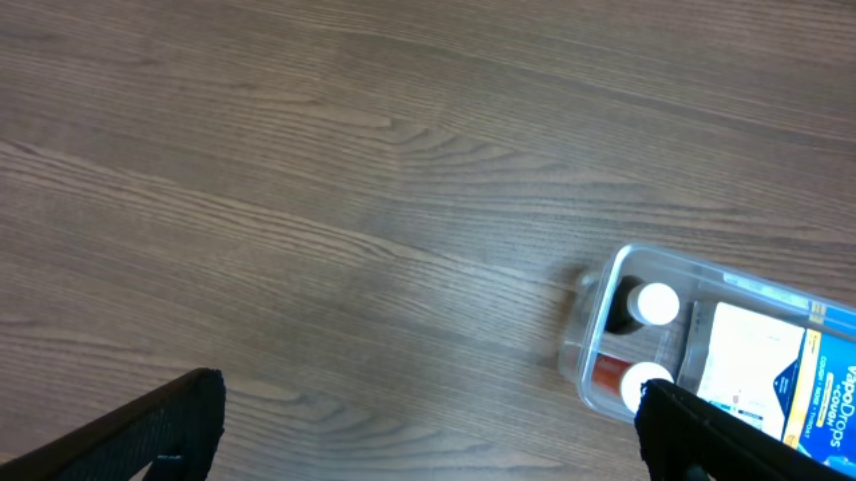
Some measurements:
| forward fingertip travel left to the container at (702, 281) | 251 millimetres |
| lateral correction for the container at (702, 281) | right |
